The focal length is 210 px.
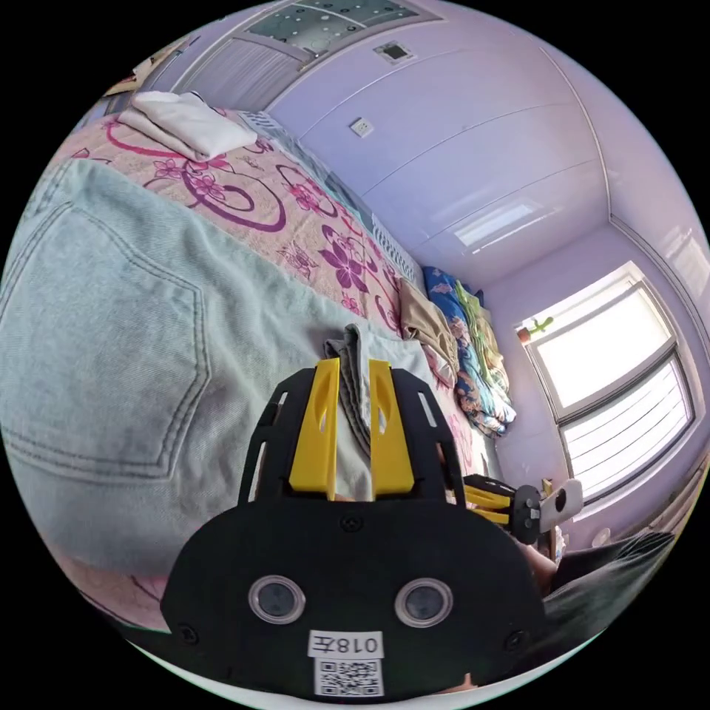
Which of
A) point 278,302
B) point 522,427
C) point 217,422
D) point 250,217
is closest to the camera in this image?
point 217,422

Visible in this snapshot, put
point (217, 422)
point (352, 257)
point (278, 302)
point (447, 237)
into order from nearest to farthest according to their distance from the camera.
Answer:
point (217, 422) → point (278, 302) → point (352, 257) → point (447, 237)

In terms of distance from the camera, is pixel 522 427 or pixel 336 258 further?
pixel 522 427

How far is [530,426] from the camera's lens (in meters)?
1.085

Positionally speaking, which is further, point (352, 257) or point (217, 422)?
point (352, 257)

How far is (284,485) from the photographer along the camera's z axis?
6.1cm

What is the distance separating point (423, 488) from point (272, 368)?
189mm

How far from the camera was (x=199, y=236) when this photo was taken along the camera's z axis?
153 mm

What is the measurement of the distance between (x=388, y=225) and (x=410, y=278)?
0.492 metres

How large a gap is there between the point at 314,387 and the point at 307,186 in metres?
0.754

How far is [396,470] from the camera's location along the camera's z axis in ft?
0.216

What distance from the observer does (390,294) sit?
0.676 meters

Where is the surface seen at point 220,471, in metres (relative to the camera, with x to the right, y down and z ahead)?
(-0.099, 0.080, 0.117)

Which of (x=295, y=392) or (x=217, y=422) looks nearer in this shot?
(x=295, y=392)

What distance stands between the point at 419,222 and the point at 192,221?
1580 mm

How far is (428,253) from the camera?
1502 mm

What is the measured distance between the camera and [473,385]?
0.867 m

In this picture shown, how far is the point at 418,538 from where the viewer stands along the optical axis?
0.135 feet

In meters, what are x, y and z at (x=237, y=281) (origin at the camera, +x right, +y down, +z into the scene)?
(-0.128, -0.085, 0.192)

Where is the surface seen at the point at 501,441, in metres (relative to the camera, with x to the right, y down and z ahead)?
(1.012, 0.563, 1.179)

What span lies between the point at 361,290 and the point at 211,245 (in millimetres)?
374

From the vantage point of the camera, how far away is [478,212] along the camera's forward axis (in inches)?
46.32

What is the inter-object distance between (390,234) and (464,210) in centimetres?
60.2
